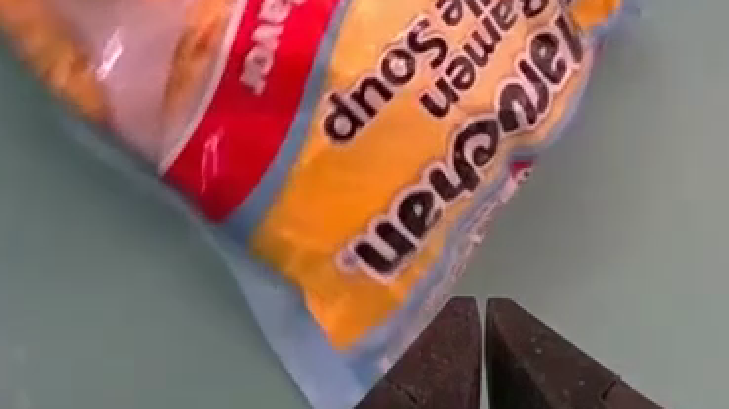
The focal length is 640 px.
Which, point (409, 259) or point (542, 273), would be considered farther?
point (542, 273)

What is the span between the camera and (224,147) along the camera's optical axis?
11.9 centimetres

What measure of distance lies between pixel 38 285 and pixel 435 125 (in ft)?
0.29

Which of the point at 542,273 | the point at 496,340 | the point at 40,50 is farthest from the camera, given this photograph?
the point at 542,273

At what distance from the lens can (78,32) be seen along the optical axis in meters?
0.12

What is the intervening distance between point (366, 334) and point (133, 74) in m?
0.07

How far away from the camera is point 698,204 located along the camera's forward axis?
0.17 metres

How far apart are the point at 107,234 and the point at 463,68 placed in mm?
83

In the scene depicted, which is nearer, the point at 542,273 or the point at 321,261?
the point at 321,261

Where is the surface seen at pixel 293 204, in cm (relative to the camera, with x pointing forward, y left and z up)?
(12.1, 1.3, 0.0)

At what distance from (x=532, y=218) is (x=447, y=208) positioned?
0.04 meters

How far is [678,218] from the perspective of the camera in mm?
172

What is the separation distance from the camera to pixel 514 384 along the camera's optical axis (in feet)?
0.26

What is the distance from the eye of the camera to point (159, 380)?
0.456 ft

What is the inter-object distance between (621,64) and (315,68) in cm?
10.3

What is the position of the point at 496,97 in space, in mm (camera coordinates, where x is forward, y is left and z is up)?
(125, -26, 21)

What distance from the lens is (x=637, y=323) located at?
164 millimetres

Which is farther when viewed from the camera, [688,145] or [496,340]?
[688,145]

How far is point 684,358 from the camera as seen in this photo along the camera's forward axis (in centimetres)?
16.5

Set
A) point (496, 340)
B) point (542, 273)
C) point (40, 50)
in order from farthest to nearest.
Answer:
point (542, 273)
point (40, 50)
point (496, 340)

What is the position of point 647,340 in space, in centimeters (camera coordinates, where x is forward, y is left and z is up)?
(16.4, -7.6, -3.6)

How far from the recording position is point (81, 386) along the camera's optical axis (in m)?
0.14

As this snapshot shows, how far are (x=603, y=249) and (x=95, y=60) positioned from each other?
12.6cm
